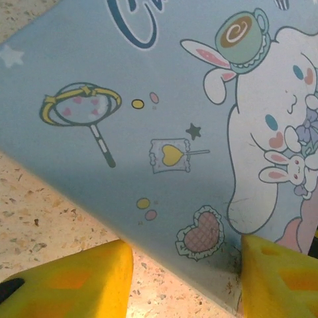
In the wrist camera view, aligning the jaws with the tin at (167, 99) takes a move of 0.6 cm left and 4.9 cm up.
